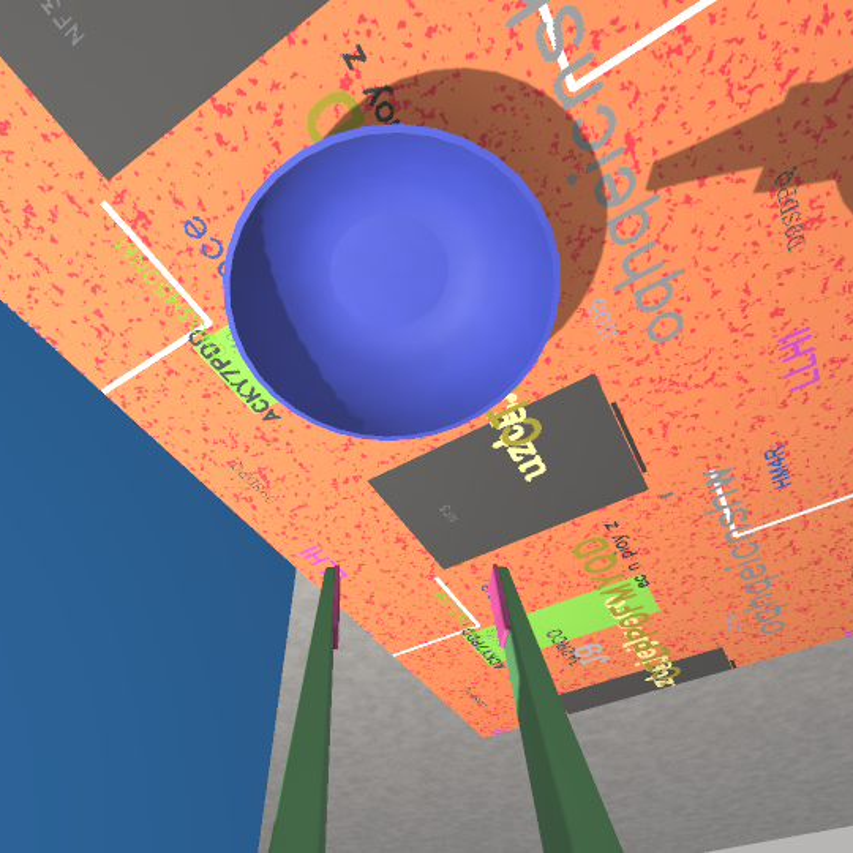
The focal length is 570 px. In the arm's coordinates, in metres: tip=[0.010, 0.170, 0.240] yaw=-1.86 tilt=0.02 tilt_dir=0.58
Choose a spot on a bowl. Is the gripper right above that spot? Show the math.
Bowl: pixel (392, 281)
Spot straight below the gripper: (393, 279)
Offset right in the picture ≈ 0.000 m
Offset up in the picture ≈ -0.002 m
Picture right, in the arm's axes = (cos(yaw), sin(yaw)) = (cos(-1.86), sin(-1.86)) = (-0.285, -0.958)
Picture up, in the arm's axes = (-sin(yaw), cos(yaw)) = (0.958, -0.285)
Move = offset right × picture right + offset up × picture up = 0.000 × (-0.285, -0.958) + (-0.002) × (0.958, -0.285) = (-0.002, 0.001) m
Target = tip + move = (0.010, 0.170) + (-0.002, 0.001) = (0.008, 0.171) m
Distance to move = √((-0.002)² + 0.001²) = 0.002 m
Lined up (within 0.02 m)? 0.002 < 0.02, so yes
